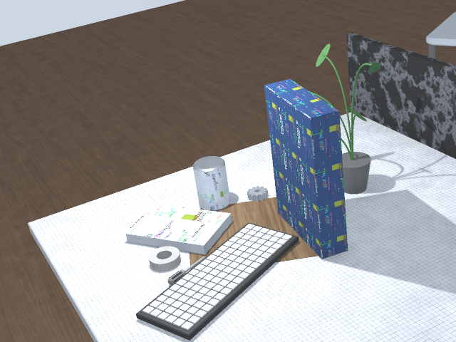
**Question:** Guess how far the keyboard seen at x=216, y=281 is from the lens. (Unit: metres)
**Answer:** I'd estimate 1.40 m.

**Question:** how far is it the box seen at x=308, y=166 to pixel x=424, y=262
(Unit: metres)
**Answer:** It comes to 0.29 m.

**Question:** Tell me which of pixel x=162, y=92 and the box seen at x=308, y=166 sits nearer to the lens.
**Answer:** The box seen at x=308, y=166 is nearer the lens.

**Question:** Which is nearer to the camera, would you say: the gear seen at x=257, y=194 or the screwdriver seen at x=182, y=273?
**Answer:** The screwdriver is in front.

